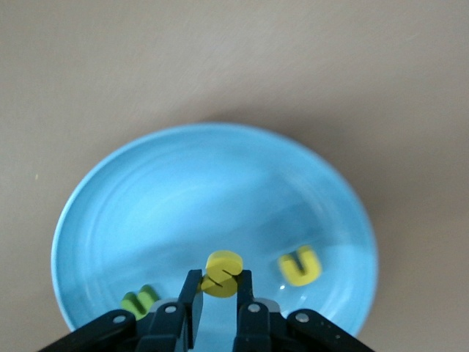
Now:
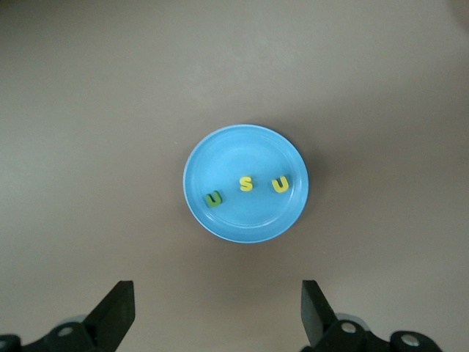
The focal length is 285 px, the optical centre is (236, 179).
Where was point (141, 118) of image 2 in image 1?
out of view
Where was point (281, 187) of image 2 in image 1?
[304, 274]
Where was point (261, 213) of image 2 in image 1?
hidden
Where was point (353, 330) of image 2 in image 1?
on the gripper
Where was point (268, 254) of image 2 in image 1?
out of view
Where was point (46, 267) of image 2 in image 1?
out of view
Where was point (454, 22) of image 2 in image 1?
out of view
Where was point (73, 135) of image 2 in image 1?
out of view
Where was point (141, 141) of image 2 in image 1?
out of view
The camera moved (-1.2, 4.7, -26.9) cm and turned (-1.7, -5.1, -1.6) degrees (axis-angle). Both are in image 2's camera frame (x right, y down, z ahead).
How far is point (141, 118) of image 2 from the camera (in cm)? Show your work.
Match in image 1: out of view, so can't triangulate
Depth ≈ 45.6 cm
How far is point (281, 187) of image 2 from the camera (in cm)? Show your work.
Match in image 1: (304, 274)
Lens distortion: small
Without the rotation = (304, 274) rotated by (1.7, 5.1, 1.6) degrees = (328, 269)
Parallax in y = 269 - 187 = 82 px
Pixels from centre = 269 - 179 = 90 px
Depth = (focal length * move down - pixels from centre * move ahead) / parallax = (285 * 4.7 - 90 * (-26.9)) / 82 = (1339.5 - (-2421)) / 82 = 3760.5 / 82 = 45.9 cm
